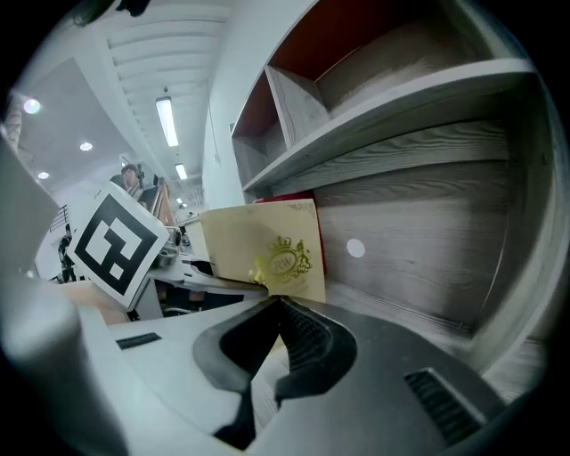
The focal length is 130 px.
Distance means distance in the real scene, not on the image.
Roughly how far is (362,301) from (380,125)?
343 mm

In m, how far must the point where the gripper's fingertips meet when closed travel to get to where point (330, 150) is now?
0.23

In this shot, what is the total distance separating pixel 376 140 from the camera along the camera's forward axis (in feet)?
0.56

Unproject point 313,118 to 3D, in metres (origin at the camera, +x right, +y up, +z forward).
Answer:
(0.058, 0.217, 0.220)

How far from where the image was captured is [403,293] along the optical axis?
0.712 feet

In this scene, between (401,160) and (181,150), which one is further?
(181,150)

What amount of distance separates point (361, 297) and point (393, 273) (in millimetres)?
99

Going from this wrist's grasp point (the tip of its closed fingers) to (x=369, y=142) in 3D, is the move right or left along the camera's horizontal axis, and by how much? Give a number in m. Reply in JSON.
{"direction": "right", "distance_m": 0.146}

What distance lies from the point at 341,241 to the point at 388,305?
0.628ft

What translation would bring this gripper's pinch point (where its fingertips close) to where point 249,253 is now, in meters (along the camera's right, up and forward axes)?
(-0.033, 0.024, 0.044)

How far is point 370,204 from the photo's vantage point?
249mm

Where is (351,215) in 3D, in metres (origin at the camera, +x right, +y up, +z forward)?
(0.156, 0.031, 0.294)

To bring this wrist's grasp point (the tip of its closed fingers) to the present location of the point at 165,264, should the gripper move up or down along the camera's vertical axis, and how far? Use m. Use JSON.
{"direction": "up", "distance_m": 0.022}

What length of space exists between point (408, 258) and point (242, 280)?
0.29m

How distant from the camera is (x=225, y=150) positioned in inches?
37.55

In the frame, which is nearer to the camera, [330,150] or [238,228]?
[238,228]

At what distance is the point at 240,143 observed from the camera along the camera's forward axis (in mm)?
434

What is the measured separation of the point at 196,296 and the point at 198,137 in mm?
3016

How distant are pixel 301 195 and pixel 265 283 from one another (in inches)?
9.97

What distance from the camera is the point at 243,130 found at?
0.40 metres

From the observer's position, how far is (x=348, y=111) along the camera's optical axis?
0.11 meters

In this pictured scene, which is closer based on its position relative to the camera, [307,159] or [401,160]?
[401,160]

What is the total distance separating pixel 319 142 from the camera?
165mm

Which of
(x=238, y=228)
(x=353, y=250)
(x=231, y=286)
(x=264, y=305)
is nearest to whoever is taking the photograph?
(x=264, y=305)

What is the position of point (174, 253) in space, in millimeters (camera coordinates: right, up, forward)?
(-103, -23, 104)

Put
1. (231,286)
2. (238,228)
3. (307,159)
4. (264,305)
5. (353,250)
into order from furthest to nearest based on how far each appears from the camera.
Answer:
(353,250) → (307,159) → (238,228) → (231,286) → (264,305)

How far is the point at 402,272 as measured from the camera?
217 millimetres
